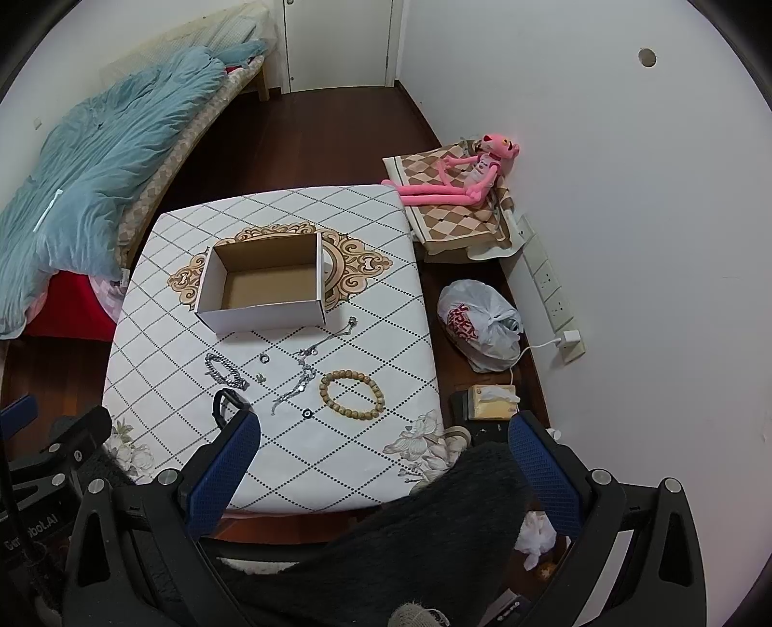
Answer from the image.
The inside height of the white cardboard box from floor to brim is 7 centimeters.
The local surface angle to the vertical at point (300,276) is 89°.
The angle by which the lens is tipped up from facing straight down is 29°.
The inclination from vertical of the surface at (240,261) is 9°.
